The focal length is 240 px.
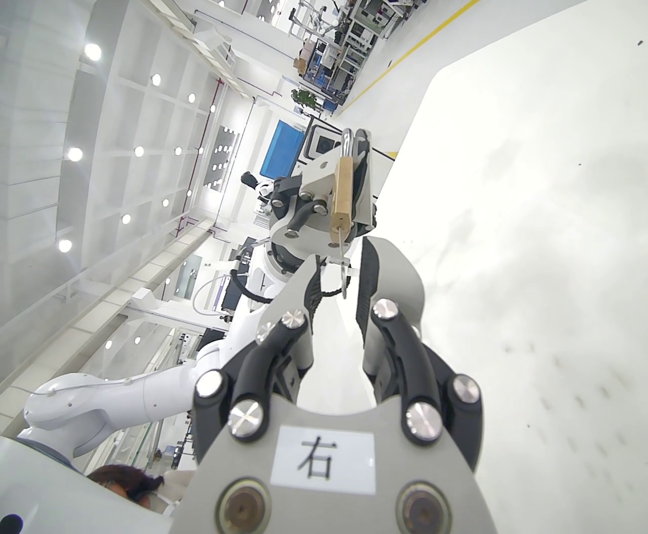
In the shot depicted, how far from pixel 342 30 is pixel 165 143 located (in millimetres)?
3997

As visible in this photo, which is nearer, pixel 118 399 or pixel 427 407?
pixel 427 407

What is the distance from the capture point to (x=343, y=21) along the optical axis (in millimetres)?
4216

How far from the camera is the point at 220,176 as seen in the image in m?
5.791

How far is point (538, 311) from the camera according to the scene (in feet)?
0.658

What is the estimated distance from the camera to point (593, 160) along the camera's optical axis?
0.630 feet

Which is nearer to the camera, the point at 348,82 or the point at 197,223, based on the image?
the point at 348,82

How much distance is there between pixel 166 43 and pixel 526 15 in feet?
15.763

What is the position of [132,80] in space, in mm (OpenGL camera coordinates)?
(-2904, 2471, -3191)

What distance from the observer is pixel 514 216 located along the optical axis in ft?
0.819

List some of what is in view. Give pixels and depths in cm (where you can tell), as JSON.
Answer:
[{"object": "brass lock", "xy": [340, 188], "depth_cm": 13.0}, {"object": "key", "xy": [343, 281]}]

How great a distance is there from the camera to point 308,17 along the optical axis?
4568 mm

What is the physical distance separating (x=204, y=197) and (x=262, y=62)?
318.6 centimetres

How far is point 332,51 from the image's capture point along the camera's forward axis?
15.383 ft

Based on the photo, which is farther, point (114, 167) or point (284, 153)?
point (114, 167)

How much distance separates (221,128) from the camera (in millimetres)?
5651

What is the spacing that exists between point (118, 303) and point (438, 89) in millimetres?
5294

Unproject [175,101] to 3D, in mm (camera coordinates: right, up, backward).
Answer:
(-2943, 2789, -4277)
